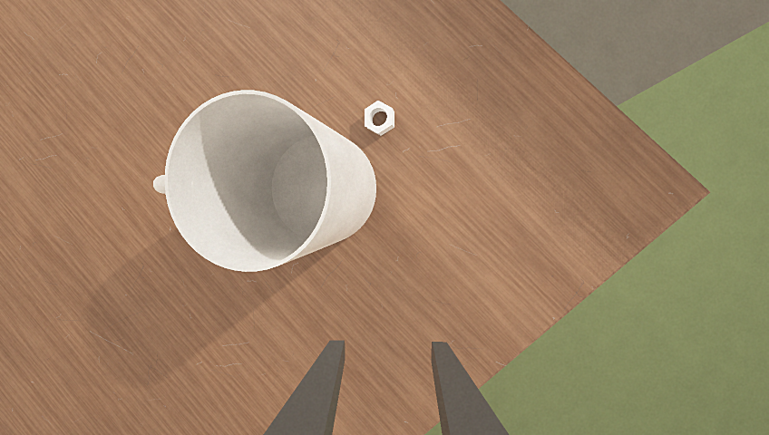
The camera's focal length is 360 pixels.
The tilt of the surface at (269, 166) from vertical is 1 deg.
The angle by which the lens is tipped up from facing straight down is 10 deg.
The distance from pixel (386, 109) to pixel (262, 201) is 10.8 centimetres.
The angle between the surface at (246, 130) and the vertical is 0 deg.
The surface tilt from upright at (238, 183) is 0 deg.
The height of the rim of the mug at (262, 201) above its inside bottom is 10.2 centimetres.
